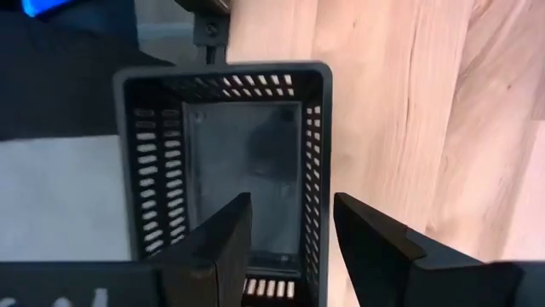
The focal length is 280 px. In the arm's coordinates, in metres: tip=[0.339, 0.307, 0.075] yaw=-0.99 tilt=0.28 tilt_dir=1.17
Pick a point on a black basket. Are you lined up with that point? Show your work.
Black basket: pixel (226, 124)
Going straight down, the gripper lands at: (304, 171)
Gap right in the image ≈ -0.057 m
Gap up in the image ≈ 0.029 m
Image right, in the arm's axes = (cos(yaw), sin(yaw)) = (cos(-0.99), sin(-0.99)) = (0.549, -0.836)
Image up, in the arm's axes = (-sin(yaw), cos(yaw)) = (0.836, 0.549)
Move = gap right × image right + gap up × image up = -0.057 × (0.549, -0.836) + 0.029 × (0.836, 0.549) = (-0.007, 0.064) m
Target = tip + move = (0.339, 0.307) + (-0.007, 0.064) = (0.332, 0.371) m
Length of the move = √((-0.007)² + 0.064²) = 0.064 m
Lined up (within 0.02 m)? 0.064 ≥ 0.02, so no
